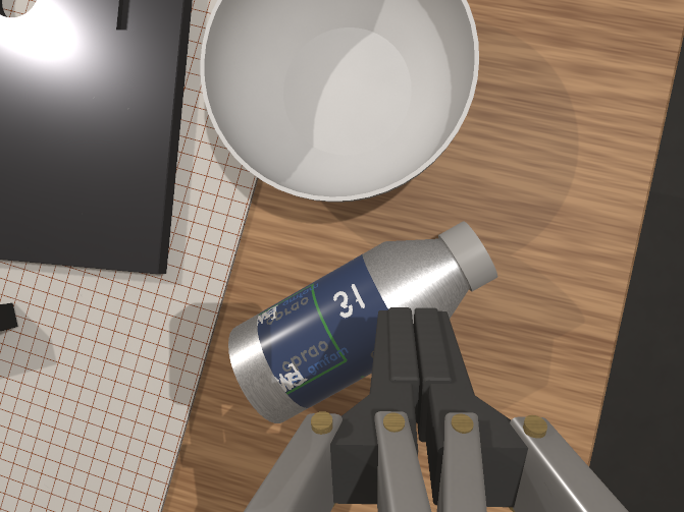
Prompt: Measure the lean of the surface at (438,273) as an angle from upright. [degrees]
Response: 63°

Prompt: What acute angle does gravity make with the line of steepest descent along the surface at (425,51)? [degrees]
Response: 54°

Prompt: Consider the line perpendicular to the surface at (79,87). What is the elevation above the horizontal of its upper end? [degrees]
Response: 90°

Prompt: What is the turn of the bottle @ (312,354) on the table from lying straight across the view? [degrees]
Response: 30°

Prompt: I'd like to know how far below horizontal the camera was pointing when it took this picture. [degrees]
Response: 82°

